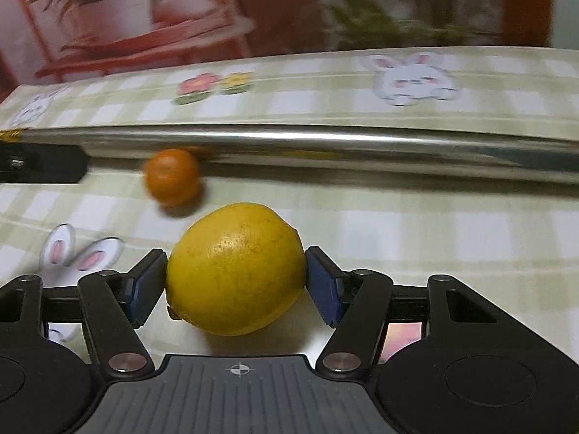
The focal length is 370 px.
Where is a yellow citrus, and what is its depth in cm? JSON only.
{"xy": [235, 268], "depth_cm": 12.1}
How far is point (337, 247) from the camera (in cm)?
19.1
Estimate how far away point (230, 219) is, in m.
0.134
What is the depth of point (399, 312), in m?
0.083
